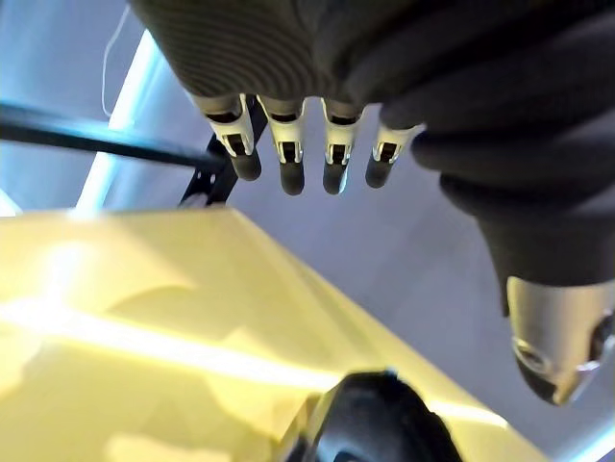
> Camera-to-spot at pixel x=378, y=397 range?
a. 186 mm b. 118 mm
b
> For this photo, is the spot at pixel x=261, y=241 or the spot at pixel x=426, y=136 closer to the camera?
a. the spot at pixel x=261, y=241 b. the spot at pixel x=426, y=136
b
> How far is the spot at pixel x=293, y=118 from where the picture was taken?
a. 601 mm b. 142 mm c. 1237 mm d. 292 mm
b
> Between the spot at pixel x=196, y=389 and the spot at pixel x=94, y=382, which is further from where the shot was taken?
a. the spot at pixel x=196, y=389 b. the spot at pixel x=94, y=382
a
